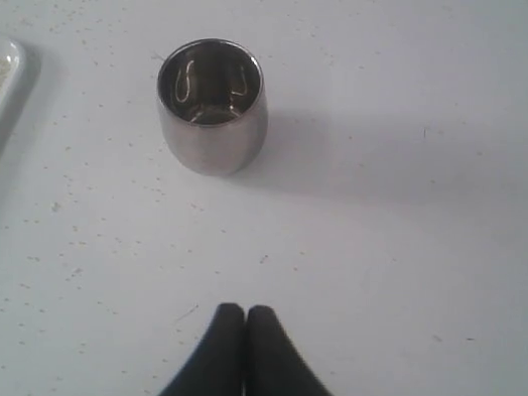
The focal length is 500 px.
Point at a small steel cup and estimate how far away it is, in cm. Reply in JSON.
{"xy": [212, 103], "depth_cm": 36.6}
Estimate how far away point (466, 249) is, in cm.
34.3
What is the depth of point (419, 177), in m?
0.37
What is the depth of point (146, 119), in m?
0.40
